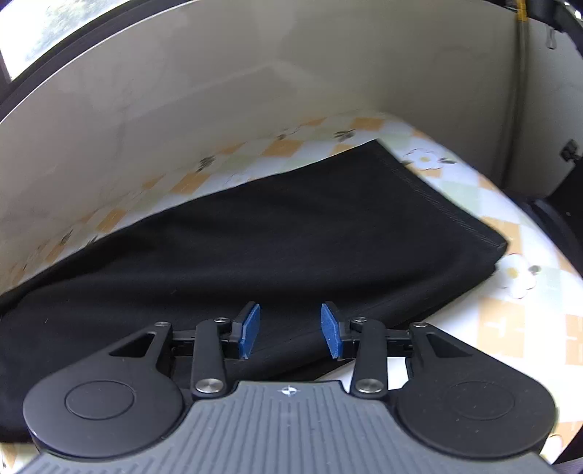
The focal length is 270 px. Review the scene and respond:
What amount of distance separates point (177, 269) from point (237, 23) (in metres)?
0.350

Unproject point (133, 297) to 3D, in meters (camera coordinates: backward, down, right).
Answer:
(-0.257, 0.062, -0.162)

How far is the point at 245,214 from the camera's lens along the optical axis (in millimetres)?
301

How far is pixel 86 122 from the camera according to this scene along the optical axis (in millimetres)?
317

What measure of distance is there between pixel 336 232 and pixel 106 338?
0.865ft

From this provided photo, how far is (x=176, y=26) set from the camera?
278mm

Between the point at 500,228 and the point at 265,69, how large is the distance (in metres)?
0.395

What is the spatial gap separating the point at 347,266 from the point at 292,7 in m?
0.386

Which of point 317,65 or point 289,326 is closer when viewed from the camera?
point 289,326

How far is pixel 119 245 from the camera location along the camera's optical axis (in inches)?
11.66

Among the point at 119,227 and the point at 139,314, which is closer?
the point at 139,314

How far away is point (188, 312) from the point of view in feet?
0.789

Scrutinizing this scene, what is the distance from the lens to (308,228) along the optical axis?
0.273m

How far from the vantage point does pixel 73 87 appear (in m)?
0.266

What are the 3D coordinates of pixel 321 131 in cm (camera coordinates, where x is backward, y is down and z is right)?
(-43.4, -18.1, 6.1)

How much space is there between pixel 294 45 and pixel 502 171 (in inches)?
33.70

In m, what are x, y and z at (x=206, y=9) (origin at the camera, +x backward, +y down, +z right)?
(-0.275, -0.324, -0.112)

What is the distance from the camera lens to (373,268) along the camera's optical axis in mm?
225

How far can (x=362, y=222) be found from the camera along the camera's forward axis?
263mm

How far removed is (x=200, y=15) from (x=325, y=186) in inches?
12.08

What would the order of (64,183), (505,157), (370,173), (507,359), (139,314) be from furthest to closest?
(505,157), (64,183), (370,173), (139,314), (507,359)

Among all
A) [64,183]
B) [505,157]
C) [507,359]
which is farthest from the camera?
[505,157]

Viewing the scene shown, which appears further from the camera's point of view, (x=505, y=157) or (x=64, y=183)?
(x=505, y=157)
